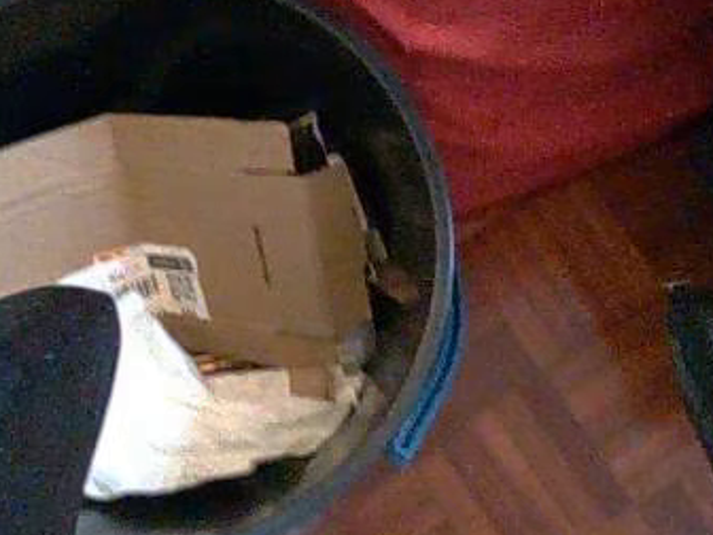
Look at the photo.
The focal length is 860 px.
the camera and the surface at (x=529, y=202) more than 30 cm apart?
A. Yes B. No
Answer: A
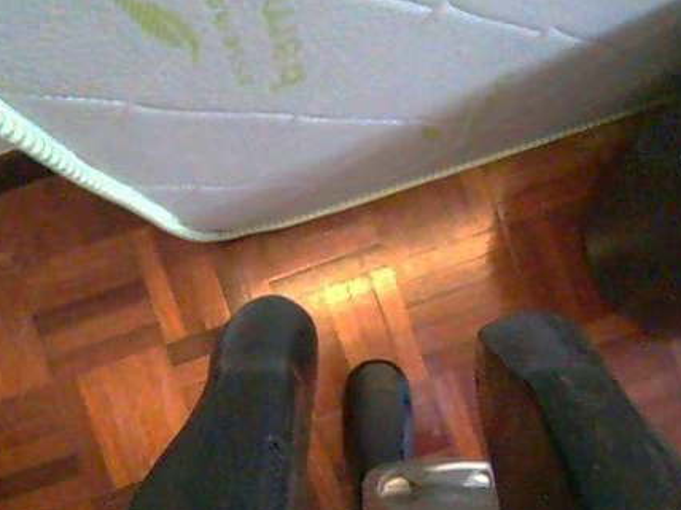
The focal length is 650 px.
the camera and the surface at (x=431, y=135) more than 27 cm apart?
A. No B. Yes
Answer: B
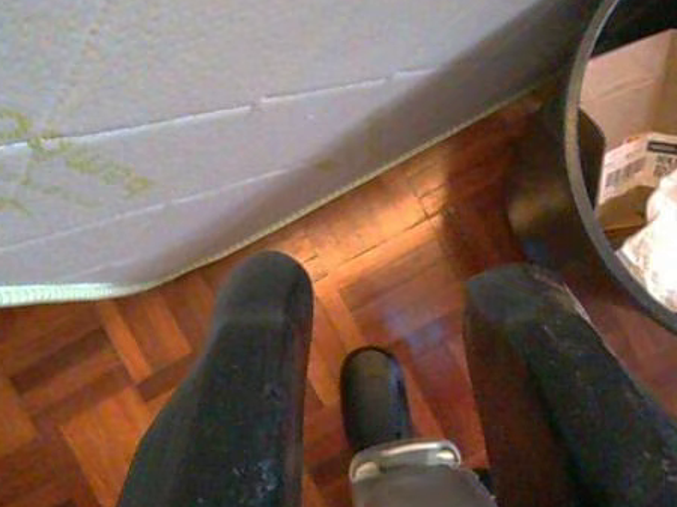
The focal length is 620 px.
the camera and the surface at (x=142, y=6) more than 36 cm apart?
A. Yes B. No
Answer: B
